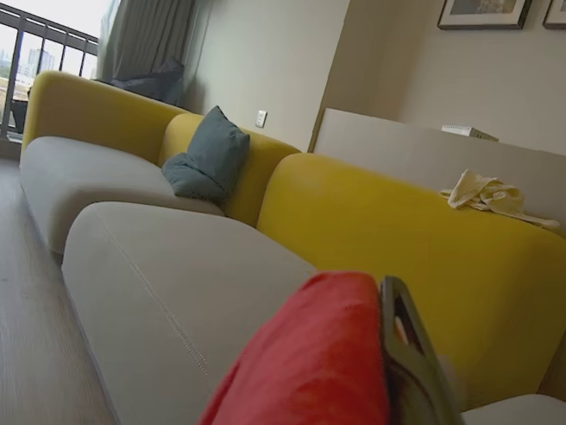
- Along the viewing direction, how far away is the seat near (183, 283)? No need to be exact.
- 0.9 m.
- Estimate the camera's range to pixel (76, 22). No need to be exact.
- 3.0 m.
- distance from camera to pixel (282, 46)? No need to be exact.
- 2.2 m.
